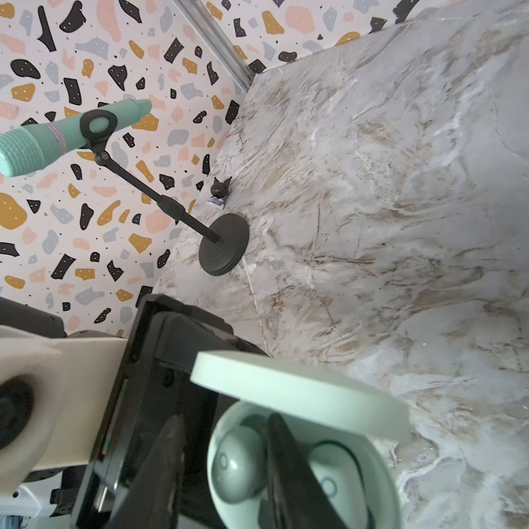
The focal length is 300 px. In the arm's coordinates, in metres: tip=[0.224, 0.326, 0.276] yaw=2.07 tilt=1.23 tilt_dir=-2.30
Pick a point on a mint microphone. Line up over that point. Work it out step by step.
Mint microphone: at (24, 149)
Going straight down, the gripper lands at: (428, 466)
Gap right in the image ≈ -0.213 m
Gap up in the image ≈ 0.262 m
Image right, in the arm's axes = (cos(yaw), sin(yaw)) = (cos(2.07), sin(2.07)) = (-0.479, 0.878)
Image up, in the arm's axes = (-sin(yaw), cos(yaw)) = (-0.878, -0.479)
Move = gap right · image right + gap up · image up = -0.213 · (-0.479, 0.878) + 0.262 · (-0.878, -0.479) = (-0.128, -0.313) m
Goal = tip + move = (0.224, 0.326) + (-0.128, -0.313) = (0.096, 0.013) m
Distance to move = √((-0.128)² + (-0.313)²) = 0.338 m
Lined up before moving (within 0.02 m)? 0.338 ≥ 0.02, so no
